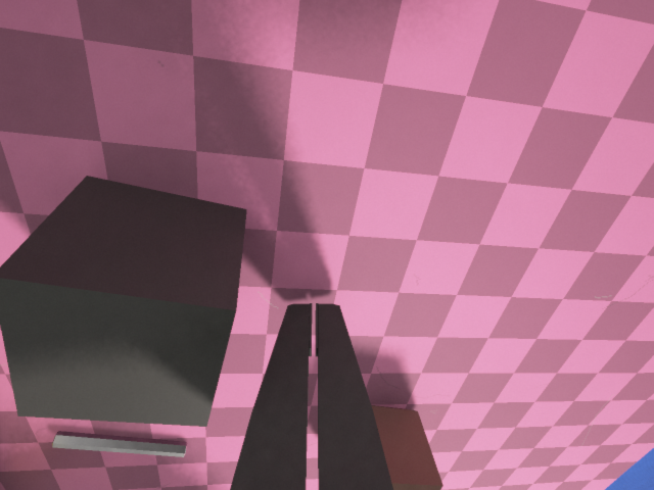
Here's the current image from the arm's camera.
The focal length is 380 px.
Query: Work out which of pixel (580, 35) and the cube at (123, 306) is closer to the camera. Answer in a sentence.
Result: The cube at (123, 306) sits closer.
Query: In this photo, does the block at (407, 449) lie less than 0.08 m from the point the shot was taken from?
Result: No
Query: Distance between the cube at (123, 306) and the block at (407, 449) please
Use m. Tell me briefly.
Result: Looks like 0.125 m.
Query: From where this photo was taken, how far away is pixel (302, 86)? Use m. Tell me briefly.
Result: Close to 0.085 m.
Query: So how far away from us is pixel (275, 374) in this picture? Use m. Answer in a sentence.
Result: It's about 0.099 m away.
